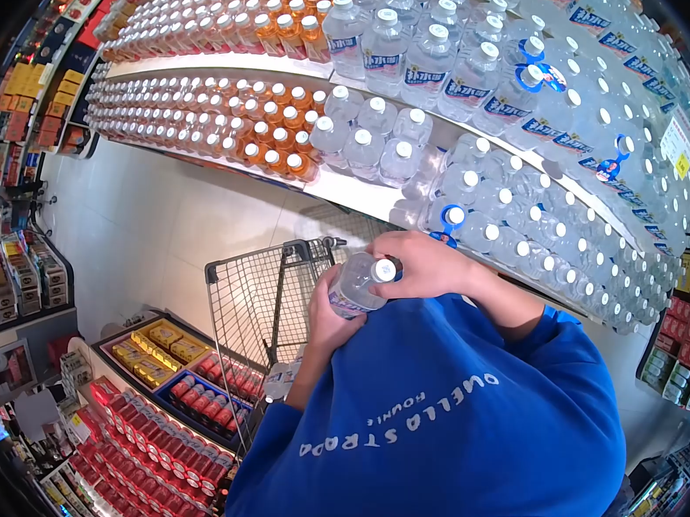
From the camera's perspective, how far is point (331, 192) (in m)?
0.71

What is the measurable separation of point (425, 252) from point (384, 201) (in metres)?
0.41

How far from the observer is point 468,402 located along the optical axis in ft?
0.66

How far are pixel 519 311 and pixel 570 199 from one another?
0.36 m

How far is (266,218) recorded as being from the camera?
1545 millimetres

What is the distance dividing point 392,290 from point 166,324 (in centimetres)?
178.3

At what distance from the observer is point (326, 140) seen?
1.746ft

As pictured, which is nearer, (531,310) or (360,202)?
(531,310)

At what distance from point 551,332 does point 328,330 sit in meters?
0.36

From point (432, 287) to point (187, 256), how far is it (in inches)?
68.37

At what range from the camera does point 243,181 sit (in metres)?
1.52

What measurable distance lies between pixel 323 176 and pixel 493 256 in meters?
0.48

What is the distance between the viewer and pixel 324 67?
1.664ft

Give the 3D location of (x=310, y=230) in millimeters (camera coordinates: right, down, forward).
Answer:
(-196, -163, 1536)

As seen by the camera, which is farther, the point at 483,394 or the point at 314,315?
the point at 314,315

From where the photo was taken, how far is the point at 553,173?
0.47 meters

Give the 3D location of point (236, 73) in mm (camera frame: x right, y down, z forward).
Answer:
(-304, -525, 583)

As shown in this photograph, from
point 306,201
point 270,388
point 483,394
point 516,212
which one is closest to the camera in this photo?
point 483,394

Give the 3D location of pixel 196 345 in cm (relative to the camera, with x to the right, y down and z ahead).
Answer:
(-96.9, 55.8, 150.5)

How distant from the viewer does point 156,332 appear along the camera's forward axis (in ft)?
4.61

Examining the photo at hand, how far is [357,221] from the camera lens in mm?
1489

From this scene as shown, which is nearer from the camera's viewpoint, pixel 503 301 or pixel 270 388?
pixel 503 301

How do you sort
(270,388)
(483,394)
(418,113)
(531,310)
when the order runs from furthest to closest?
(270,388)
(418,113)
(531,310)
(483,394)
